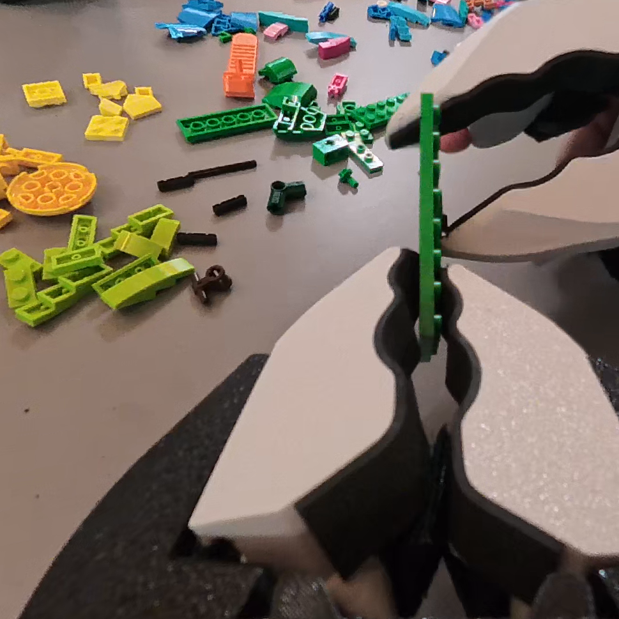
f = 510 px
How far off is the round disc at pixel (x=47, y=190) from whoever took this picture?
~0.243 m

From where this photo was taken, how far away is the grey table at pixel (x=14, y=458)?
~0.178 m

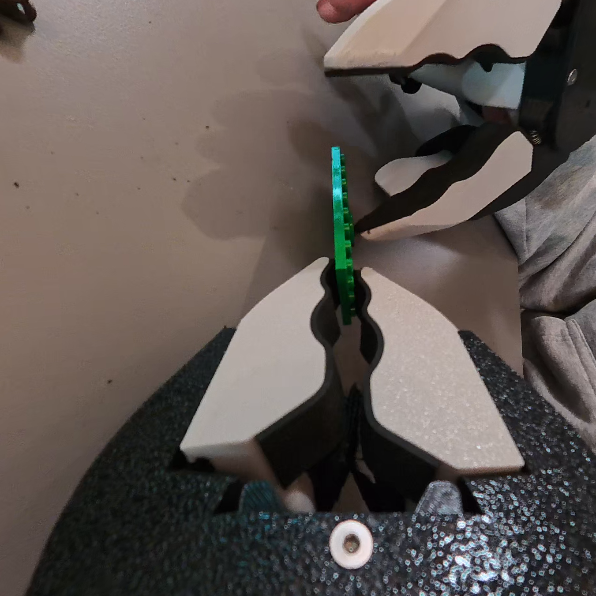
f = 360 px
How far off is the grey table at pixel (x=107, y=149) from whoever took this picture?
~0.116 m

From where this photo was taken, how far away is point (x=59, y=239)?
~0.103 m

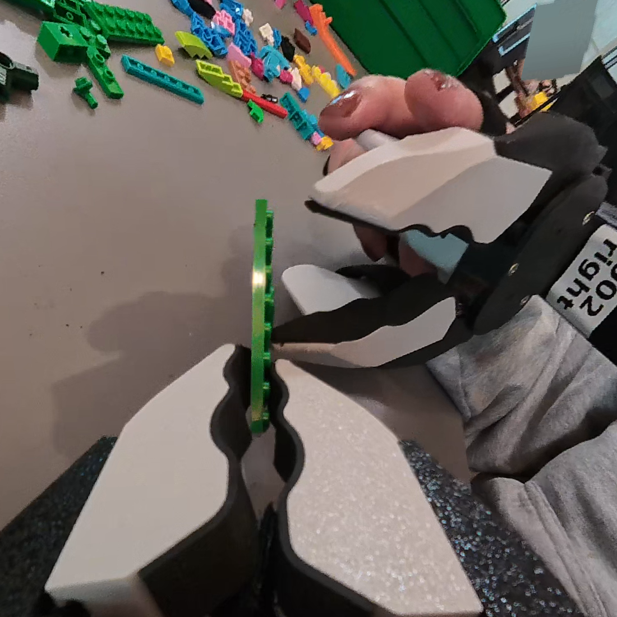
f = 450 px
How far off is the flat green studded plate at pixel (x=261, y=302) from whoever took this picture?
~0.122 m

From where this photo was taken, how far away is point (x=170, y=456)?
~0.083 m

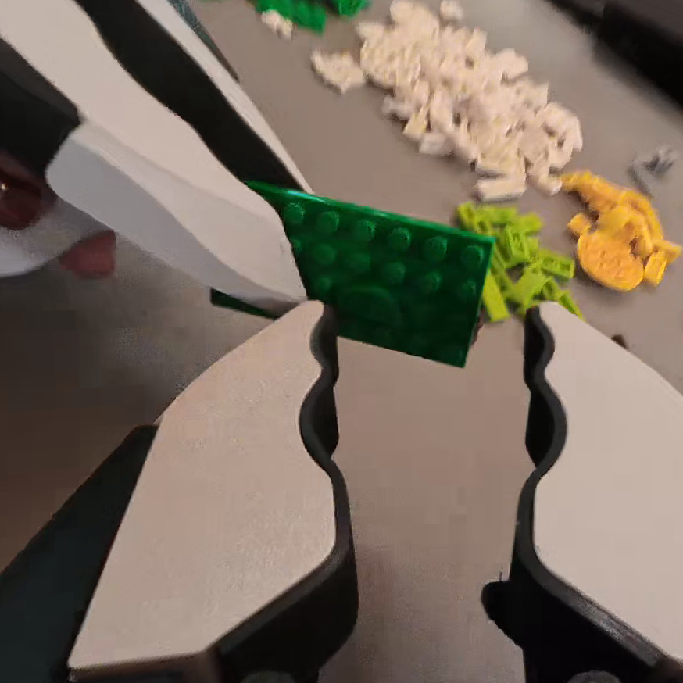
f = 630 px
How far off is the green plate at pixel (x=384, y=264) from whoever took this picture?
~0.139 m

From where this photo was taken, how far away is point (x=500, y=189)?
~0.268 m

